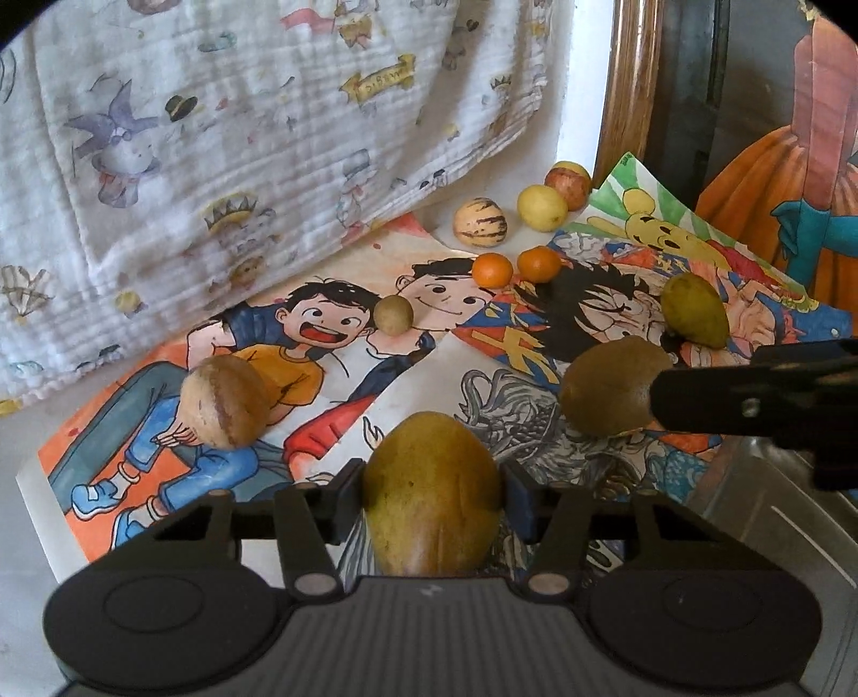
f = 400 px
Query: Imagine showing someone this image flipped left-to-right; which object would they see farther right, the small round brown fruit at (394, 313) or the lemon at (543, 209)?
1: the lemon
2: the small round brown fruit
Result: 2: the small round brown fruit
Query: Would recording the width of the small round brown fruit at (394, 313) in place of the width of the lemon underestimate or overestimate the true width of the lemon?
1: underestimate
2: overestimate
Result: 1: underestimate
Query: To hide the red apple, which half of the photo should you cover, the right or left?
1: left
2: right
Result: 2: right
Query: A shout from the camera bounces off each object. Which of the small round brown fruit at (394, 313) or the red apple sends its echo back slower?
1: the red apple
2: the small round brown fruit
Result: 1: the red apple
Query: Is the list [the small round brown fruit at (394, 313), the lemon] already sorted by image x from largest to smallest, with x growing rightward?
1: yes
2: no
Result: 2: no
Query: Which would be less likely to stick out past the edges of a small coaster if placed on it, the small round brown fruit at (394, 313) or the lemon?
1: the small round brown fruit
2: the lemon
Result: 1: the small round brown fruit
